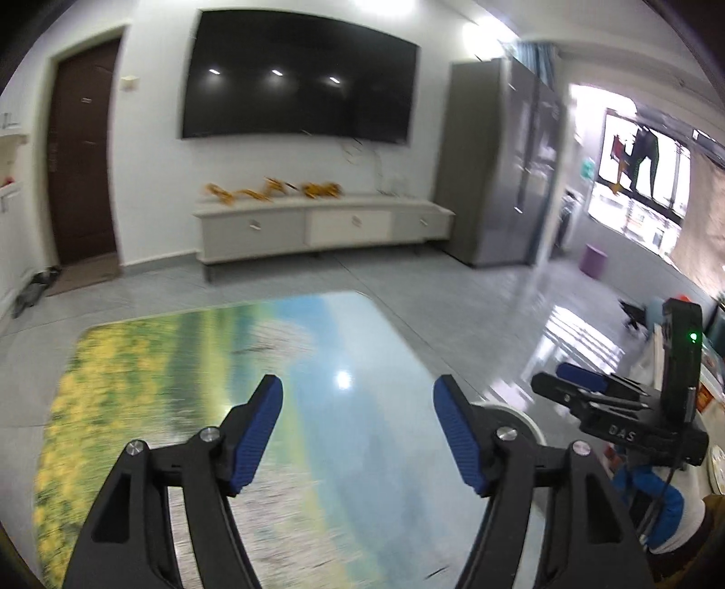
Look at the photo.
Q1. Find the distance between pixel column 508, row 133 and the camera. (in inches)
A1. ~58.5 in

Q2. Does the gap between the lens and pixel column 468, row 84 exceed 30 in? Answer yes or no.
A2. Yes

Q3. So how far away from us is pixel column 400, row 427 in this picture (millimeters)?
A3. ~302 mm

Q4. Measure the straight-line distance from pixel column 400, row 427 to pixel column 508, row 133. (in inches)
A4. ~81.8 in

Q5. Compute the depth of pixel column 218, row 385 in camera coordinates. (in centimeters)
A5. ~32.1 cm

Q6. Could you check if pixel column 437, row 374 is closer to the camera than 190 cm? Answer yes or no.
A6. Yes

